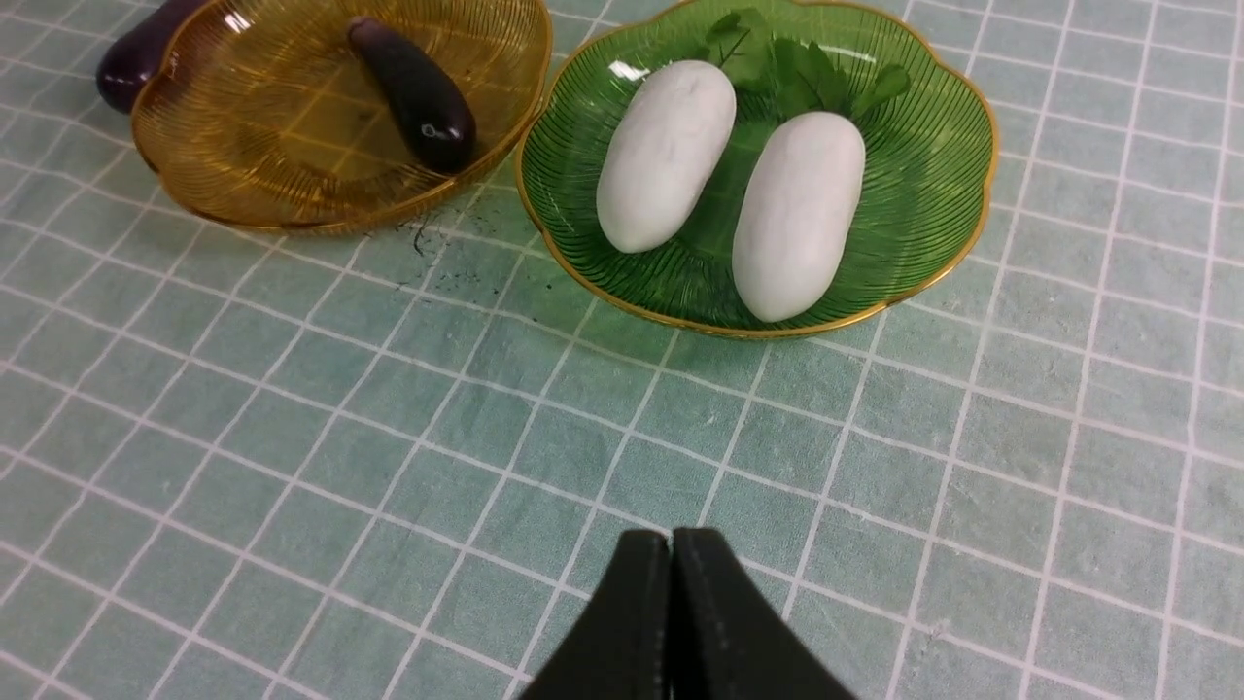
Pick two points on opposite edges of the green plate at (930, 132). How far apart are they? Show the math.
Real span ≈ 24.7 cm
Opposite edges: (516, 168), (994, 168)
Span in pixels = 994 - 516 = 478 px
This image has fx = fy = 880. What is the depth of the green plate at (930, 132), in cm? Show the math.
Distance = focal length · real span / span in pixels = 880 · 24.7 / 478 = 45.5 cm
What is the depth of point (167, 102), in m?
0.539
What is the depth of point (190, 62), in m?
0.558
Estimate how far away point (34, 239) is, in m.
0.526
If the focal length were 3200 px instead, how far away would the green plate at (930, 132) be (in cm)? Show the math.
Distance = focal length · real span / span in pixels = 3200 · 24.7 / 478 = 165.4 cm
